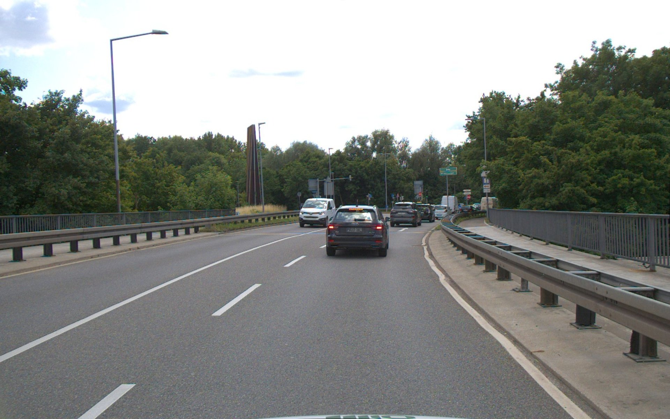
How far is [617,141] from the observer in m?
40.5

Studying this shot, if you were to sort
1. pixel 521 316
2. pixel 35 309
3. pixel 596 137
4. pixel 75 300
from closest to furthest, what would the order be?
pixel 521 316
pixel 35 309
pixel 75 300
pixel 596 137

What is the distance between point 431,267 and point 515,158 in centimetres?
3414

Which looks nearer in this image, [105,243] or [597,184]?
[105,243]

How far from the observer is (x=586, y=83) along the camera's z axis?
2236 inches

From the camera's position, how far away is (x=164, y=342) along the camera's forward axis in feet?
20.4

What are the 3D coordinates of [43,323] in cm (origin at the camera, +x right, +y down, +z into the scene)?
(-378, 142, 716)

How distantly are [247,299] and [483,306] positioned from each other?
365cm

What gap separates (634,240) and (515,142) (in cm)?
3185

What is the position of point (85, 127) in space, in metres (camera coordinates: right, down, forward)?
(-11.66, -3.42, 25.78)

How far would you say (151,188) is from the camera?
128 feet

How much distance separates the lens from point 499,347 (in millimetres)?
6074

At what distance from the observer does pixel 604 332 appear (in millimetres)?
6082

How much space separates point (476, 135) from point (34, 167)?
39442mm

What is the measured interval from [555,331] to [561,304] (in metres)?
1.43

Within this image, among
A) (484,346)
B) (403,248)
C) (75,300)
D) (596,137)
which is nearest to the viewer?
(484,346)

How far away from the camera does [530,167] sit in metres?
41.7

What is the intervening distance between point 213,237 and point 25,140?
346 inches

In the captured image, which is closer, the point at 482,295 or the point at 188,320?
the point at 188,320

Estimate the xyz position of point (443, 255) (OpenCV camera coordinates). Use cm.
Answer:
(290, 132, 1585)

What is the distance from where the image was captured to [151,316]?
7.65m

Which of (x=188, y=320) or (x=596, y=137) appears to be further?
(x=596, y=137)

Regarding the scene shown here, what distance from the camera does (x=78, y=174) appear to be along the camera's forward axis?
82.3 feet
